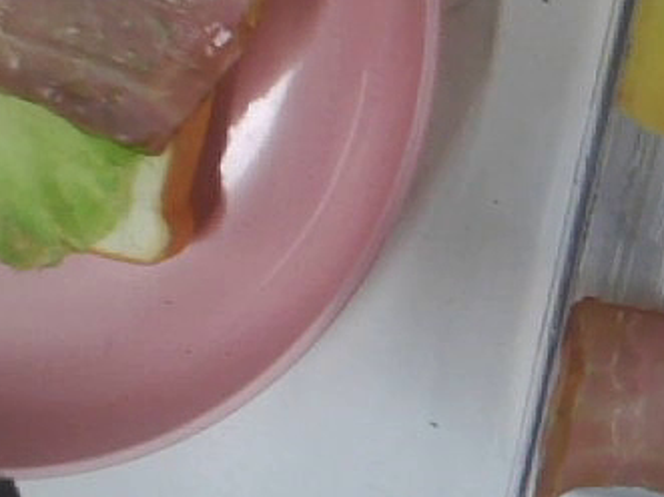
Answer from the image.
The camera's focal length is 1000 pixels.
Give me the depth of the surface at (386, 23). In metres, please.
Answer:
Approx. 0.201 metres
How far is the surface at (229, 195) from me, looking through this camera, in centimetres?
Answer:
Approx. 23.0 centimetres
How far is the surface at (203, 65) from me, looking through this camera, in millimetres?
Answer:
Approx. 198 millimetres
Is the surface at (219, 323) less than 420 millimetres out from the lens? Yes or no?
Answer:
Yes
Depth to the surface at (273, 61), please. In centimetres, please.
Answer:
Approx. 21.7 centimetres
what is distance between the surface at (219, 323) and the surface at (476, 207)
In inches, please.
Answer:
Approx. 2.5 inches
